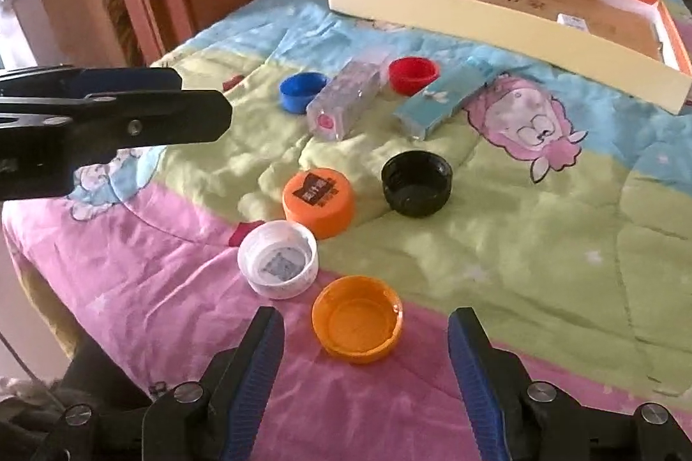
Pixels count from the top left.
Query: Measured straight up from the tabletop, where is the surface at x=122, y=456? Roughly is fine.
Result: ~0.06 metres
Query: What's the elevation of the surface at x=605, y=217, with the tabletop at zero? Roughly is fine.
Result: ~0.00 metres
